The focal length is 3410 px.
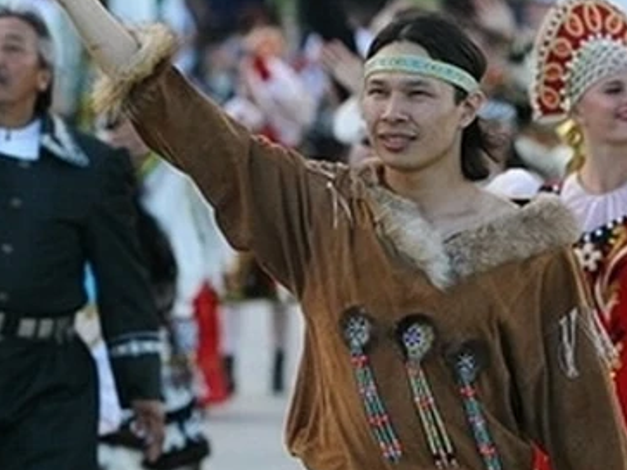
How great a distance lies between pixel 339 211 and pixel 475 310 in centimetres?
31

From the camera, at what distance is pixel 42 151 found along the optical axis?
843 cm

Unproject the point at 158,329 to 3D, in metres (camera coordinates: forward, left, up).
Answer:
(8.78, 0.40, -0.24)

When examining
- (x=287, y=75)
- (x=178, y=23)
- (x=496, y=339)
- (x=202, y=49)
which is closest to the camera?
(x=496, y=339)

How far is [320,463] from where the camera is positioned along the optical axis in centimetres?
594

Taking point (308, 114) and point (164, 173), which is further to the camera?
point (308, 114)

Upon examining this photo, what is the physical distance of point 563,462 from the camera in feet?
19.3

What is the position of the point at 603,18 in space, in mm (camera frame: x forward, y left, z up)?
(7804, -666, 497)

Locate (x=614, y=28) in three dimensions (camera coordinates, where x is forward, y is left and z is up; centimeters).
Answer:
(781, -69, 47)

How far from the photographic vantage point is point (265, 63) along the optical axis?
68.5 ft

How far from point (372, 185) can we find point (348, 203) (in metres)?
0.07

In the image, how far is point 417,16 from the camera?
6.10 metres

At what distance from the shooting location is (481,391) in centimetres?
584

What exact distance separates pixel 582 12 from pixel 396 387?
2162 millimetres

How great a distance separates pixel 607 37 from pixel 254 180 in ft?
6.80

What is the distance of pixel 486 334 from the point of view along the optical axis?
585 cm

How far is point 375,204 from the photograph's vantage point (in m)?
5.94

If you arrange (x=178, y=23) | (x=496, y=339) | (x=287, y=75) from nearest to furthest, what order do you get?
(x=496, y=339), (x=287, y=75), (x=178, y=23)

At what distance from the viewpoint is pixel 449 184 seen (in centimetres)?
600

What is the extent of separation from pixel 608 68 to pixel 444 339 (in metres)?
2.04

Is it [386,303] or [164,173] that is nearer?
[386,303]

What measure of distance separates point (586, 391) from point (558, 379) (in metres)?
0.05
